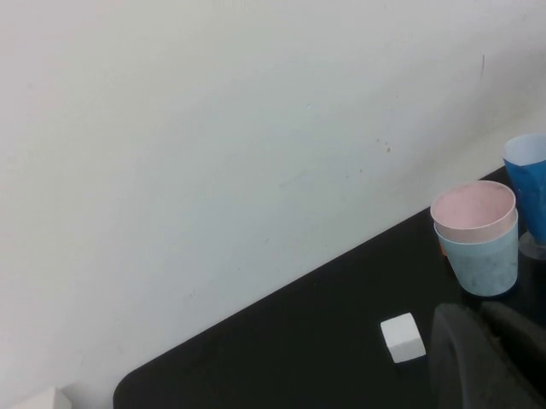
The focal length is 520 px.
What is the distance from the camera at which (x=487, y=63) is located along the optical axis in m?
0.656

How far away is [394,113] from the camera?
644 millimetres

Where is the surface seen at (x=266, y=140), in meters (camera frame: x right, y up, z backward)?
(-0.010, 0.081, -0.603)

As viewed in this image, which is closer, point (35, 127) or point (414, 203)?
point (35, 127)

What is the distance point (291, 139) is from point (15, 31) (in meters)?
0.300

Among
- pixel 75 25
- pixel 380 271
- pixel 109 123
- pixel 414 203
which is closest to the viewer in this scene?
pixel 75 25

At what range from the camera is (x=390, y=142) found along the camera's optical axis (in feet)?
2.169

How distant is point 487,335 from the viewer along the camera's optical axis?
97 mm

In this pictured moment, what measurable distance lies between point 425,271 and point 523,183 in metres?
0.151

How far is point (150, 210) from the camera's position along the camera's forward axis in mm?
593

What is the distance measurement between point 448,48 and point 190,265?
40.9cm

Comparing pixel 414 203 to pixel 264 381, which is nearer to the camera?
pixel 264 381

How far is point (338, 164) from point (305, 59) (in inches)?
5.52

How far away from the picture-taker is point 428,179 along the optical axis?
70.7 centimetres

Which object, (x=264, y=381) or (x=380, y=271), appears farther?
(x=380, y=271)

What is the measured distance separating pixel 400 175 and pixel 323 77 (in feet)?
0.593

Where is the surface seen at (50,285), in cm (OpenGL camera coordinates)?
(-25.5, -8.7, -59.4)

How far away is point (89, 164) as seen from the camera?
0.548 meters

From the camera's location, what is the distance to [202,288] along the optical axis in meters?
0.664

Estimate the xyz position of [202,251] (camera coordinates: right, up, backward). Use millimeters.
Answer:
(-89, -52, -640)

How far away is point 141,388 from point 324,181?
345mm

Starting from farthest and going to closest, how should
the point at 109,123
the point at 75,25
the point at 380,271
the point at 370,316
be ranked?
the point at 380,271
the point at 370,316
the point at 109,123
the point at 75,25

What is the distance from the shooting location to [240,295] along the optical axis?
688 mm
